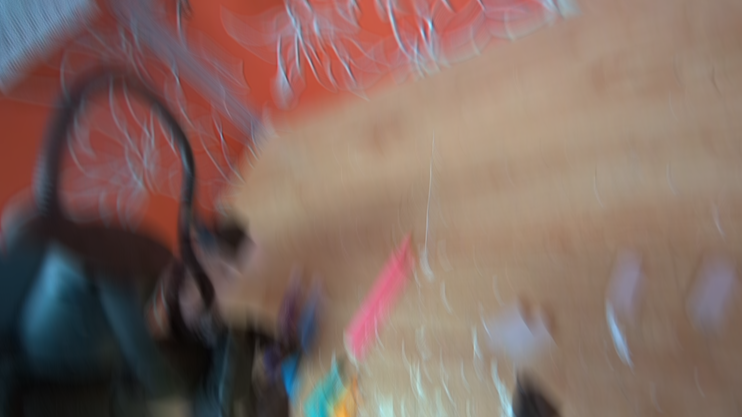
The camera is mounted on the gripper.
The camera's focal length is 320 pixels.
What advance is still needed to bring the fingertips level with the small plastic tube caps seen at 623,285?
approximately 12.2 centimeters

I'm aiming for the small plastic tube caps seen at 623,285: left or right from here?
right

